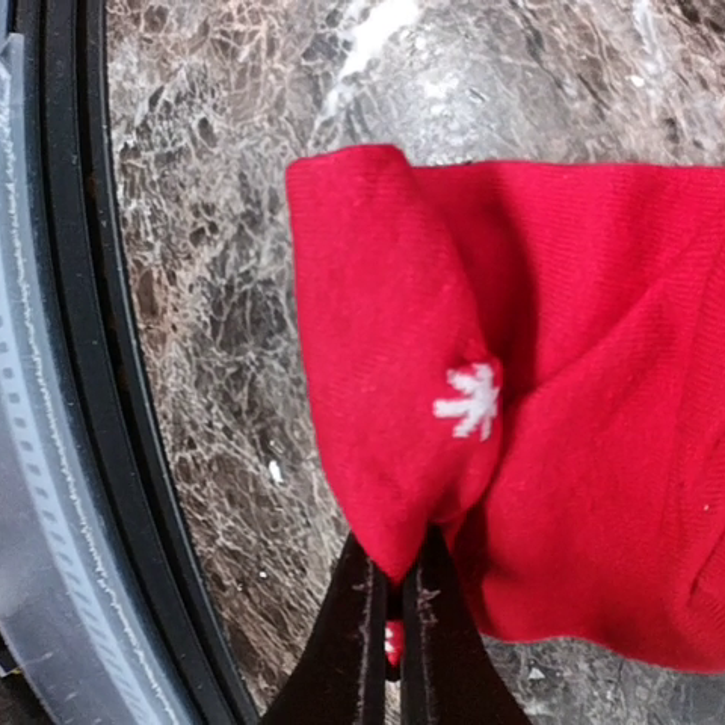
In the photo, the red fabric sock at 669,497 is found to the right of the gripper.
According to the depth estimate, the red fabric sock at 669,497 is six centimetres from the camera.
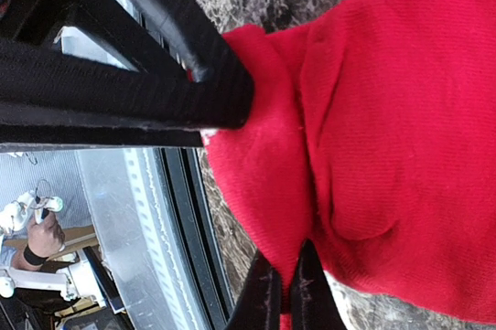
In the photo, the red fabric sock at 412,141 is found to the right of the gripper.
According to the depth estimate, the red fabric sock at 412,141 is six centimetres from the camera.
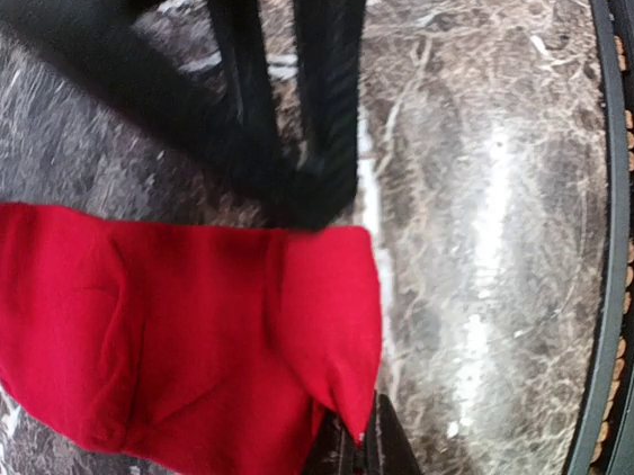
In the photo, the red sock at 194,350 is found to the left of the gripper.
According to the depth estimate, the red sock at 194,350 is ten centimetres from the camera.
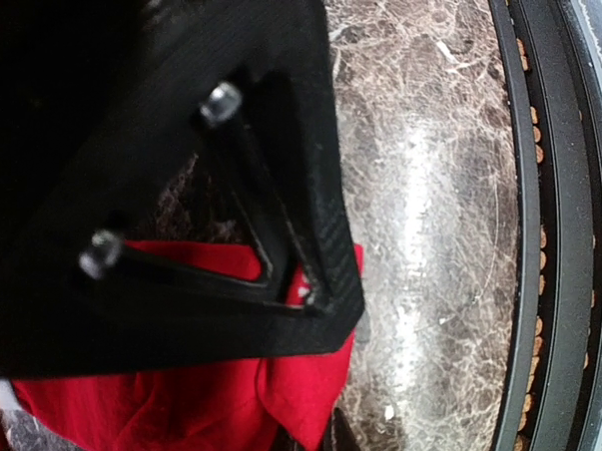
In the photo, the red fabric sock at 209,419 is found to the left of the gripper.
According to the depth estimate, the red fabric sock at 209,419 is nine centimetres from the camera.
